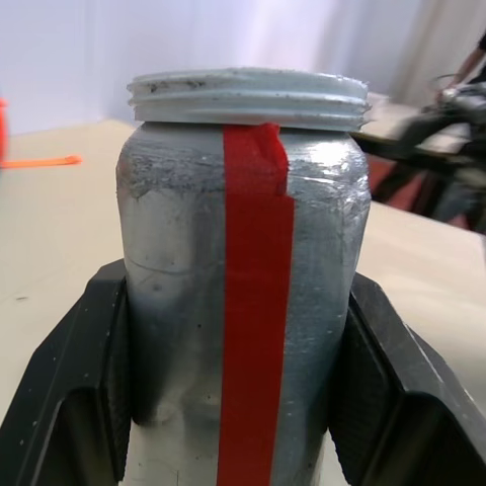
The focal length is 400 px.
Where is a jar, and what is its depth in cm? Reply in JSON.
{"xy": [236, 284], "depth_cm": 6.1}
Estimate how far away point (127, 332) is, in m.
0.075
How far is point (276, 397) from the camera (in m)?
0.066
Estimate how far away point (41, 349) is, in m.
0.065
